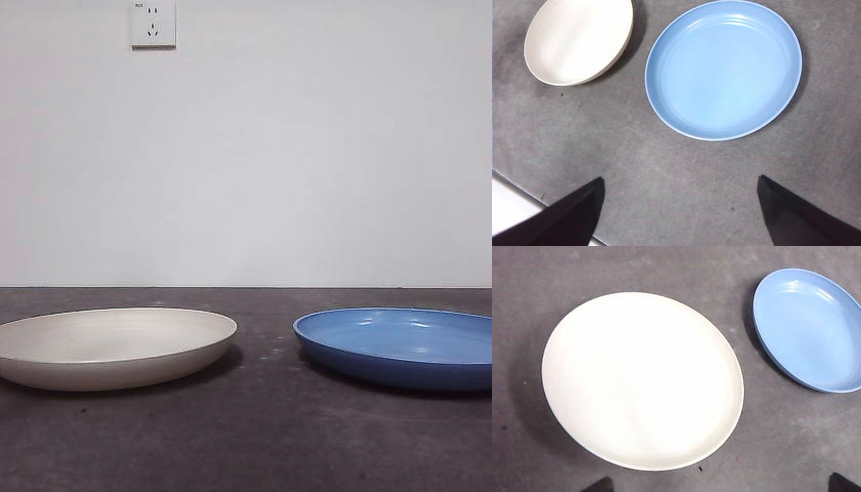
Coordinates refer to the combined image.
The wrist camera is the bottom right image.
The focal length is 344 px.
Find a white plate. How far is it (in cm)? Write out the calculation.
Pixel: (641, 379)
Edges: (551, 335), (734, 427)
Apparent size = √((734 - 551)² + (427 - 335)²) = 205 px
True size ≈ 20.0 cm
Depth = focal length × true size / apparent size = 344 × 20.0 / 205 = 33.6 cm
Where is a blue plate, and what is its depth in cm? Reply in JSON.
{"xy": [816, 329], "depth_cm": 50.5}
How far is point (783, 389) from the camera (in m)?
0.440
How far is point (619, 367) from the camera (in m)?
0.368
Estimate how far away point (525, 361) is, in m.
0.339
